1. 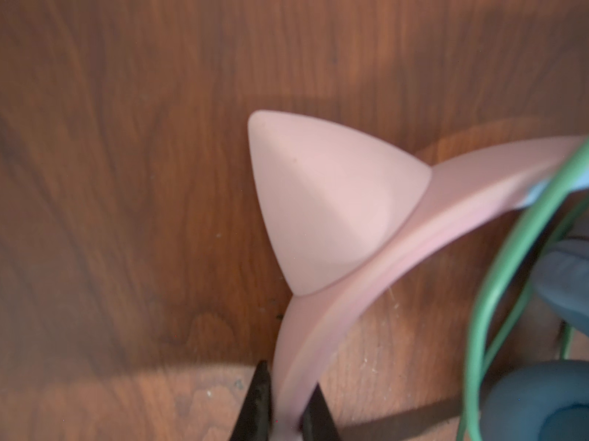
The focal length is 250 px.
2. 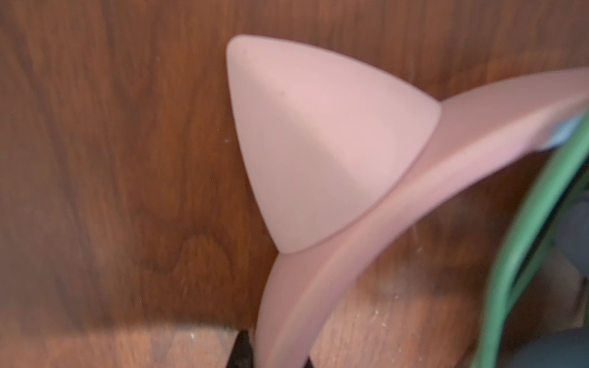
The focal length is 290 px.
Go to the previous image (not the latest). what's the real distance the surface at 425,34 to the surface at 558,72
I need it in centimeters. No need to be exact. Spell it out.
six centimetres
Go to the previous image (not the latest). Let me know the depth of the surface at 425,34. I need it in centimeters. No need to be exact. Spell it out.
eight centimetres
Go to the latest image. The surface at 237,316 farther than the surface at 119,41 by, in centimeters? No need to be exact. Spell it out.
four centimetres
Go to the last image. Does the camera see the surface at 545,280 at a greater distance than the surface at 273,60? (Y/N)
Y
